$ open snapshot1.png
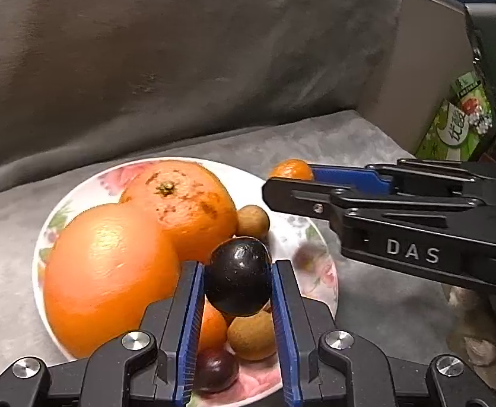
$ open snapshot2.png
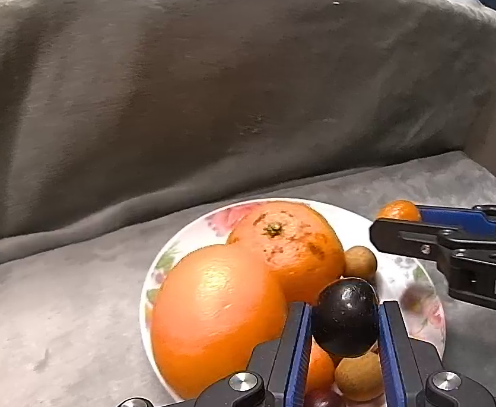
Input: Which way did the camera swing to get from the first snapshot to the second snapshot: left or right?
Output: left
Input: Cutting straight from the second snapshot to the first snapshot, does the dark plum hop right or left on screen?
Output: left
